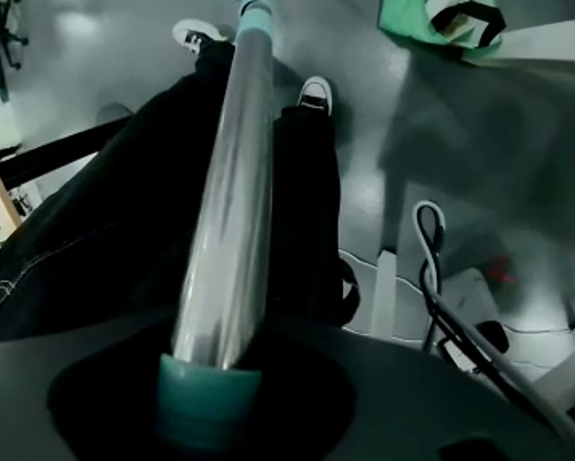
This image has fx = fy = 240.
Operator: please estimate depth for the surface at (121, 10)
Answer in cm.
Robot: ~62.1 cm
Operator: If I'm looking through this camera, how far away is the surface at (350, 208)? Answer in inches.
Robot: ~35.9 in
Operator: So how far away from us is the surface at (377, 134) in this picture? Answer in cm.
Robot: ~73.7 cm
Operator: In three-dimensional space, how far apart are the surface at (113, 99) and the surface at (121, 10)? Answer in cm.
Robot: ~47.6 cm
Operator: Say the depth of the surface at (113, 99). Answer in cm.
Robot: ~93.1 cm
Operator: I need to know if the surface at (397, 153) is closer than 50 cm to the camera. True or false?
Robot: False
